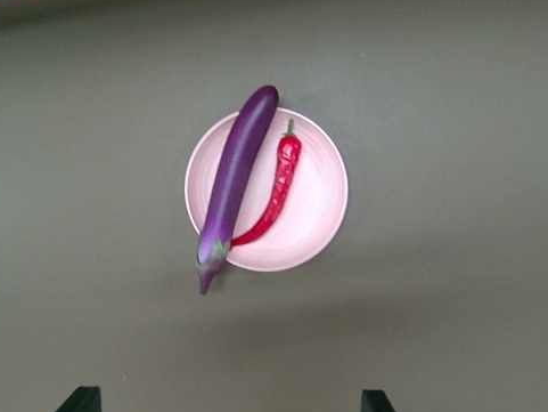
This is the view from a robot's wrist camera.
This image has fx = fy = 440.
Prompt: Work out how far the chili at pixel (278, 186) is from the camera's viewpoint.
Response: 0.535 metres

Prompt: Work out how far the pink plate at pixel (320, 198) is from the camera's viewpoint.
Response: 0.549 metres

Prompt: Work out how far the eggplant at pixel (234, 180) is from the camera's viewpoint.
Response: 0.506 metres

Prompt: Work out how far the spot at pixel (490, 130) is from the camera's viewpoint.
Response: 0.544 metres

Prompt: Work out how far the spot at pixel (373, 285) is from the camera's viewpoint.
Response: 0.558 metres

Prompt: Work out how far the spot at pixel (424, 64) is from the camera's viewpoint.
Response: 0.546 metres

